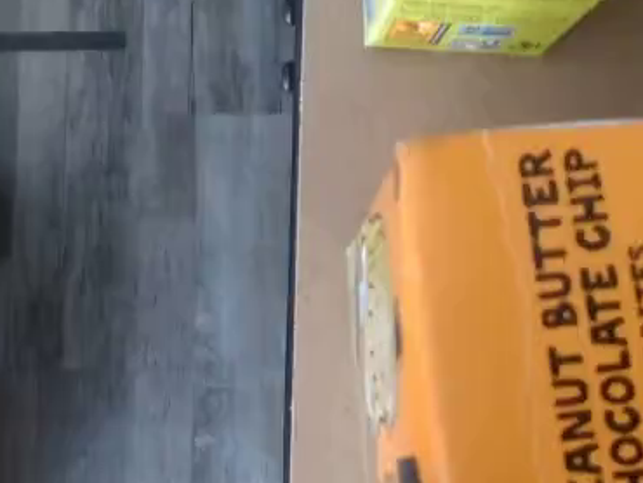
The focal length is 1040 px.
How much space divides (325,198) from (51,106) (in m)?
0.79

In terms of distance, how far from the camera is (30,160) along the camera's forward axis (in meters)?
1.01

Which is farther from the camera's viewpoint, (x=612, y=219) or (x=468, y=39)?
(x=468, y=39)

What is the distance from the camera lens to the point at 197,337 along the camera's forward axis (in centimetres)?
99.7

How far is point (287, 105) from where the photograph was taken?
102.6cm

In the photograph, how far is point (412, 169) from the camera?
0.432 feet

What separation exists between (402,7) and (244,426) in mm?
782

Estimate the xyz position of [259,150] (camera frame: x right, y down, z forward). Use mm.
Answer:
(-60, -89, 1020)

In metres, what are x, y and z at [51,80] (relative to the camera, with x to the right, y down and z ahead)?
(-0.263, -0.157, 1.020)

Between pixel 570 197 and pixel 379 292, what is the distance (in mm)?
50

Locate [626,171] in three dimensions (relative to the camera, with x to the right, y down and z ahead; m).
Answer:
(0.038, -0.009, 0.131)

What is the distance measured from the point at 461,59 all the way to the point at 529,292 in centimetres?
16.5

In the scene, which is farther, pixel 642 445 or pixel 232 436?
pixel 232 436

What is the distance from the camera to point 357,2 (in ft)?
0.94

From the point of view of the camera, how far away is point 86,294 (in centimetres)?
99.8

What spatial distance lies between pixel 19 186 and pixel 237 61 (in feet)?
0.80

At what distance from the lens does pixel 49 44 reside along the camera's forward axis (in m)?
1.02

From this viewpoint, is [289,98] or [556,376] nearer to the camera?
[556,376]

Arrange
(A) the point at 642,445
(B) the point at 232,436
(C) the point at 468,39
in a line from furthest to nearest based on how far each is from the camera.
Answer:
(B) the point at 232,436 → (C) the point at 468,39 → (A) the point at 642,445

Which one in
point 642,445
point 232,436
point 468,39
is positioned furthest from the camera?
point 232,436

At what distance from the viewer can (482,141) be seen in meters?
0.13

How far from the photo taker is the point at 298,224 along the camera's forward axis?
27.9cm

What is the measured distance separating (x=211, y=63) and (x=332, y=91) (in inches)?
30.08
